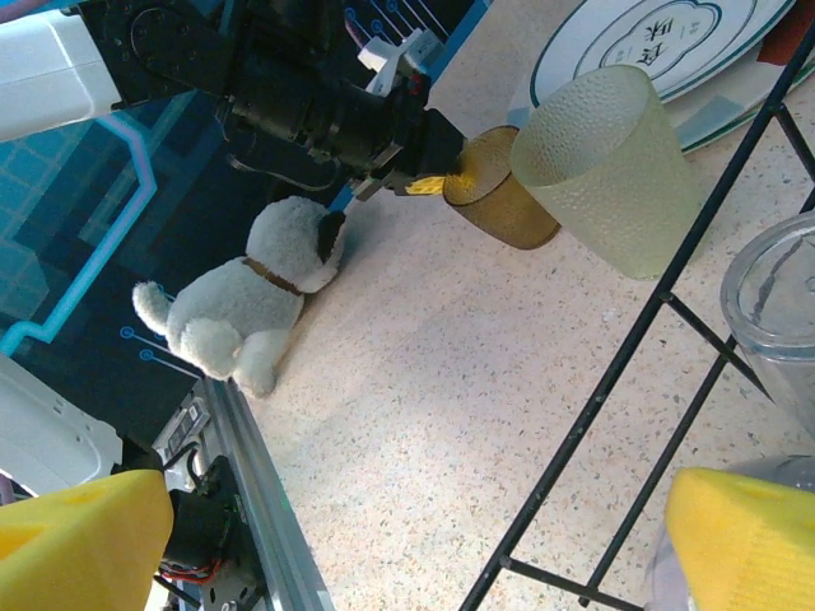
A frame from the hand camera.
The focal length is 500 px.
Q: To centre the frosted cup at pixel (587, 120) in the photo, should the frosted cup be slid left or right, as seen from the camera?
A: Left.
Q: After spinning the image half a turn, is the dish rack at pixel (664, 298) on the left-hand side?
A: Yes.
